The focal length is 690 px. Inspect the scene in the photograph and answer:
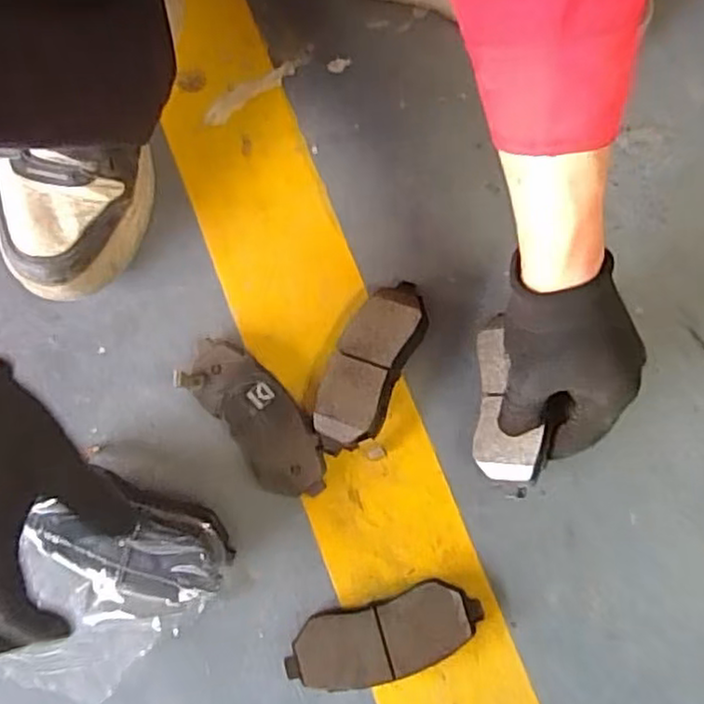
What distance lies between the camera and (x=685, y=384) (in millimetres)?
493

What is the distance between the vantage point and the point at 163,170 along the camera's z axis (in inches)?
20.48

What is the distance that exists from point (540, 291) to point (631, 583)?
23.1cm

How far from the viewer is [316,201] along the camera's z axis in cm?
51.9

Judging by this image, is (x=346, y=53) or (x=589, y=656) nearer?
(x=589, y=656)

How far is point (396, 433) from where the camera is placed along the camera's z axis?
0.49 meters

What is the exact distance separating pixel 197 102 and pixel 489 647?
0.46 metres

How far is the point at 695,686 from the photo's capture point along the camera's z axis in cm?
45.4

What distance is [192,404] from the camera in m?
0.49

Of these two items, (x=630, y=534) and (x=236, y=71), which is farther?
(x=236, y=71)

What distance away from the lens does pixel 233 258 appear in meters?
0.51

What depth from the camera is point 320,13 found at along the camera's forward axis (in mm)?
558

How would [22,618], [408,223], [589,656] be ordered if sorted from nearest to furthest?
[22,618]
[589,656]
[408,223]

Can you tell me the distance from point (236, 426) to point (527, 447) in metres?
0.20

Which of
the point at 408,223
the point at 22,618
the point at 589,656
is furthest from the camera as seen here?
the point at 408,223

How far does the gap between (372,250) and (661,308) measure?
0.712 feet

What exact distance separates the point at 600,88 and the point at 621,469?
27.0 centimetres

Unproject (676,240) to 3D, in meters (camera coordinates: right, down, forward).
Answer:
(0.242, -0.083, 0.512)

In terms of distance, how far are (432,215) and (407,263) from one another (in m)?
0.04

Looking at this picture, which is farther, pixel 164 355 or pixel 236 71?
pixel 236 71

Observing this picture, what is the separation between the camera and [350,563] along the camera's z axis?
467 millimetres

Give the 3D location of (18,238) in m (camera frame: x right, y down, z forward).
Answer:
(-0.224, -0.076, 0.461)

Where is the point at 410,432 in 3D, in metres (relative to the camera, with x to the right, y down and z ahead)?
(0.041, 0.057, 0.487)
